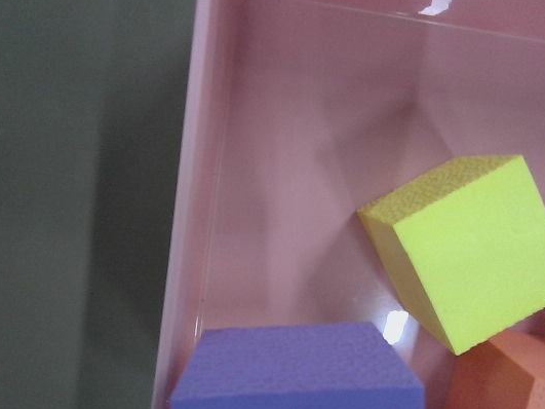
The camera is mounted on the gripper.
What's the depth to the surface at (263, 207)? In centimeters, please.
25.6
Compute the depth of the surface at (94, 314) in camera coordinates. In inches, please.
10.0
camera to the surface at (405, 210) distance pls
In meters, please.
0.210
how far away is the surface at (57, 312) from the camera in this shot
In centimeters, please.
25.2
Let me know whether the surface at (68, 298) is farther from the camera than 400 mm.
No
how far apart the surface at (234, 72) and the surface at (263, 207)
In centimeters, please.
7.1
